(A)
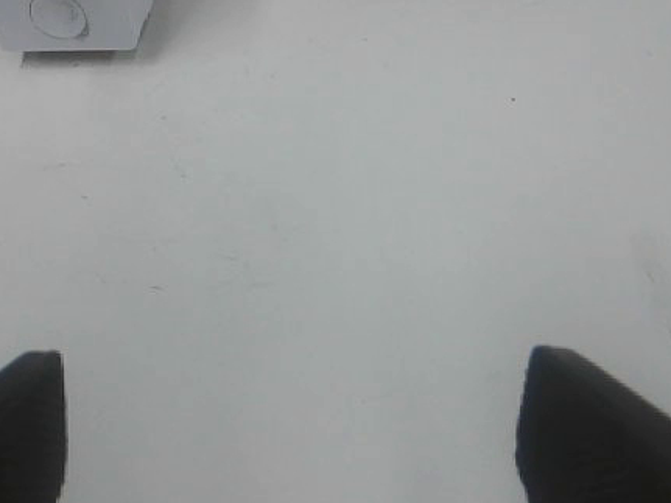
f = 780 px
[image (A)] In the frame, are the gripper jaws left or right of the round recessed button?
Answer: Right
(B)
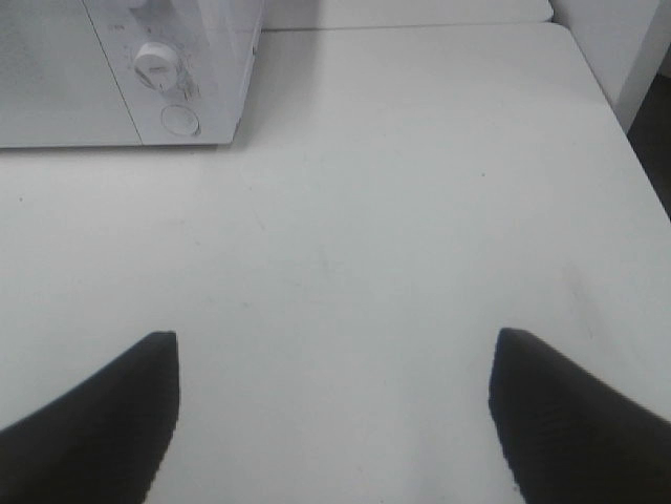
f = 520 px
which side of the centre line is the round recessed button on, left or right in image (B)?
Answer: Left
